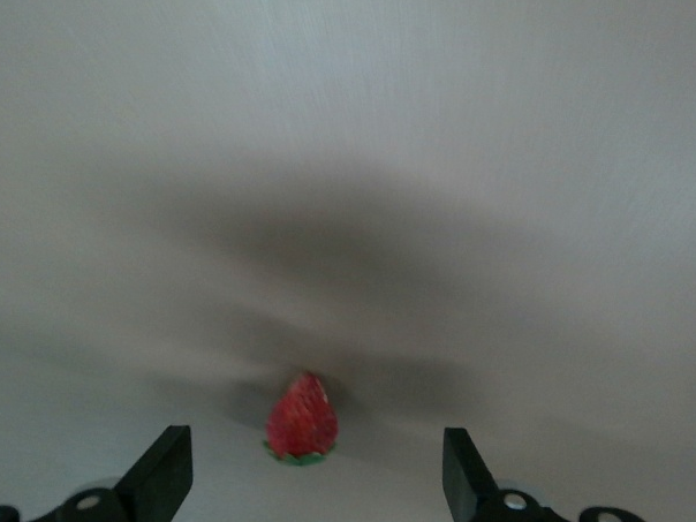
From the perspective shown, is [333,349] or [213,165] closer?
[213,165]

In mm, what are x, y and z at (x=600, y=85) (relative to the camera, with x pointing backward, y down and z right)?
(-168, -66, 95)

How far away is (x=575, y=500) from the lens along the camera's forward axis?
0.741 feet

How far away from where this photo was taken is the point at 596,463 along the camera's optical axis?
220 mm

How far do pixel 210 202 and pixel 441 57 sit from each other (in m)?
0.10

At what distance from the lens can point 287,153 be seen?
17.0cm

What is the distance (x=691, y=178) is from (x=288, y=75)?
0.541 feet

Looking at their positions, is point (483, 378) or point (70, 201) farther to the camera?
point (483, 378)

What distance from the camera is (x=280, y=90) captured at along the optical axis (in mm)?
163

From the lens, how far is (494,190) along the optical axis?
0.583ft

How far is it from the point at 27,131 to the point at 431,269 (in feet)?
0.53

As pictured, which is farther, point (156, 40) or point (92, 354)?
point (92, 354)

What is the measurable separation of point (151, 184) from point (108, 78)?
0.04 meters

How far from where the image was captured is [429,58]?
16.3 centimetres

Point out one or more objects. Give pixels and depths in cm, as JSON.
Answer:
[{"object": "loose strawberry", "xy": [301, 420], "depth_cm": 18.1}]

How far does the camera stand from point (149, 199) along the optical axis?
17.2 cm

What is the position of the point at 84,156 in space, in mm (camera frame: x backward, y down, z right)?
(-166, -39, -99)

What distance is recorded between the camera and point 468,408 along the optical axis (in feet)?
0.68
